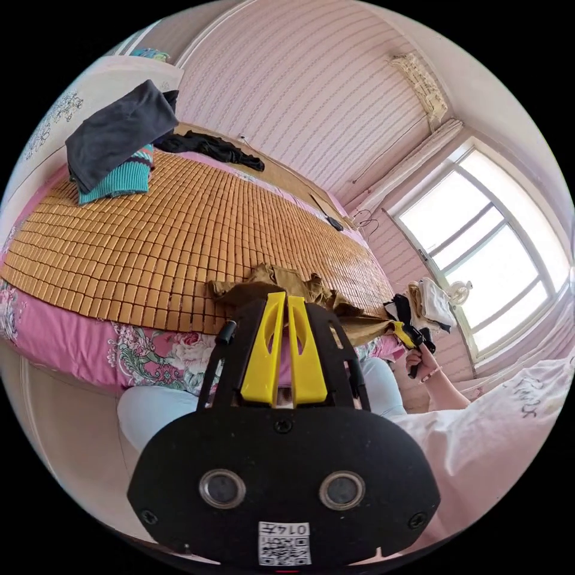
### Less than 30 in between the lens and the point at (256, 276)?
Yes

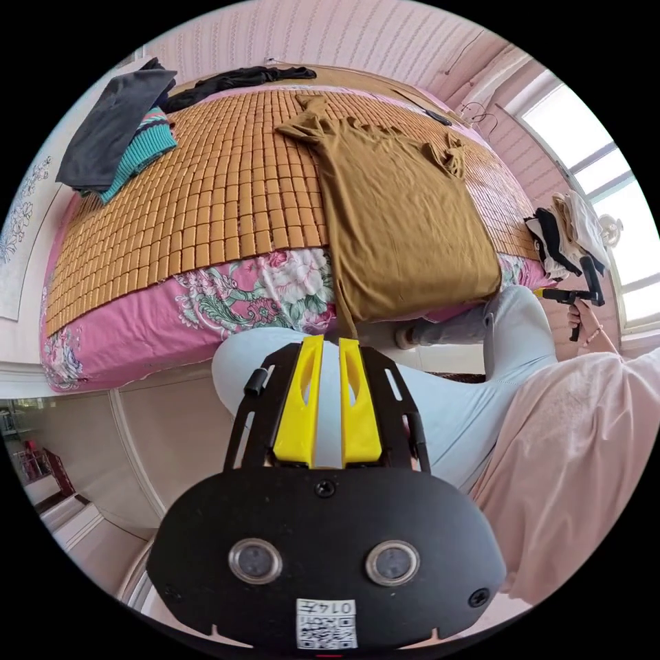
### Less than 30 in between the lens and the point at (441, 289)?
Yes

